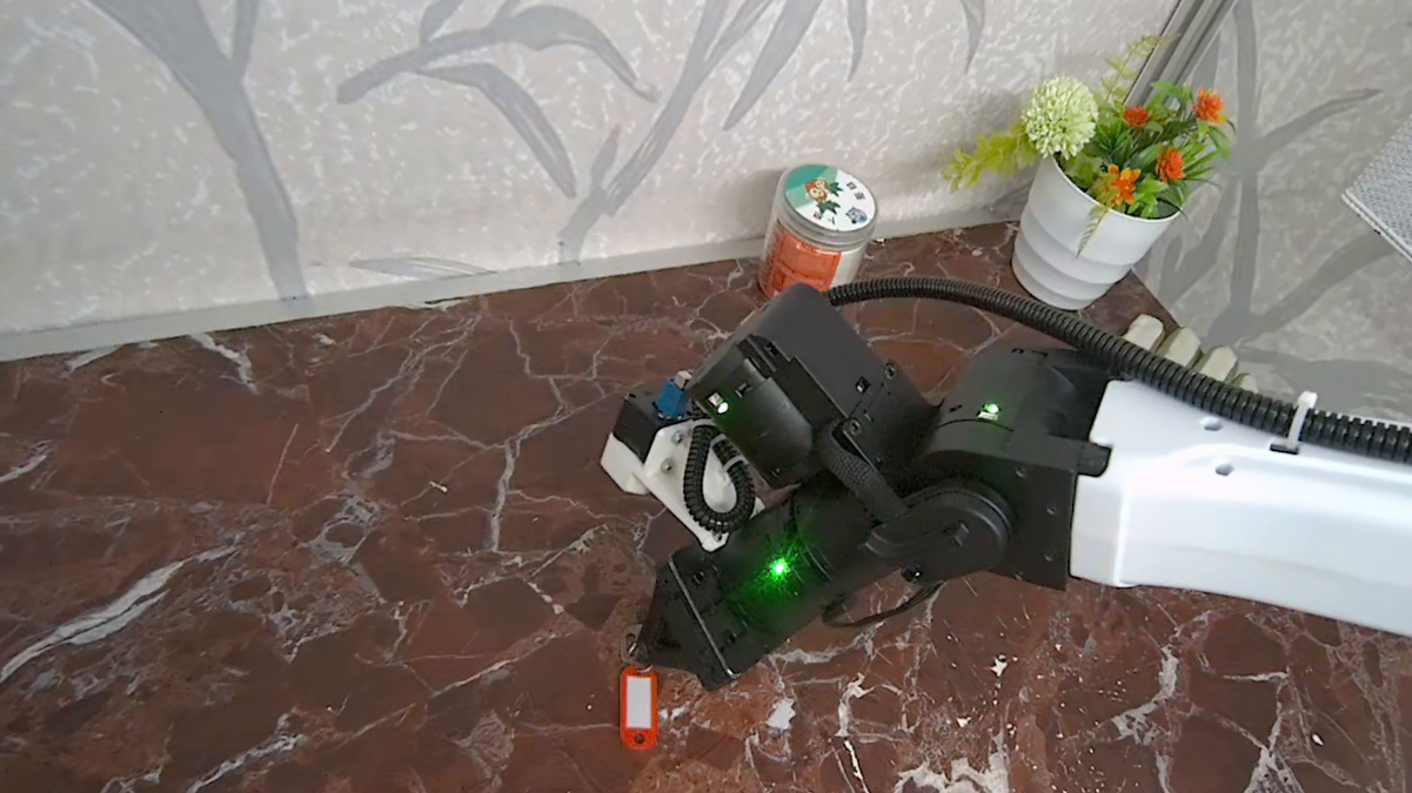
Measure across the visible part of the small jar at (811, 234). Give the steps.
True size ≈ 7.8 cm
Edge pixels: (768, 225), (864, 246)
Size in pixels = √((864 - 768)² + (246 - 225)²) = 98 px
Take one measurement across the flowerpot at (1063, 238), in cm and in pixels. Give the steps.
True size ≈ 10.6 cm
Edge pixels: (1020, 219), (1130, 268)
Size in pixels = √((1130 - 1020)² + (268 - 219)²) = 120 px
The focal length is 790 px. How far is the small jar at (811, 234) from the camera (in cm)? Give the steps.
Distance from the camera = focal length · true size / size in pixels = 790 · 7.8 / 98 = 62.9 cm
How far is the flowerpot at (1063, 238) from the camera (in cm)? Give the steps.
Distance from the camera = focal length · true size / size in pixels = 790 · 10.6 / 120 = 69.8 cm
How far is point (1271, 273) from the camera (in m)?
0.779
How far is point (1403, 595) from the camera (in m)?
0.243
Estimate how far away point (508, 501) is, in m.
0.516
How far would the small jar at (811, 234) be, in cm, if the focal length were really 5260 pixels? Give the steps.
Distance from the camera = focal length · true size / size in pixels = 5260 · 7.8 / 98 = 418.7 cm
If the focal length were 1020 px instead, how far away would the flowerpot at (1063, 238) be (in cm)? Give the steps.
Distance from the camera = focal length · true size / size in pixels = 1020 · 10.6 / 120 = 90.1 cm
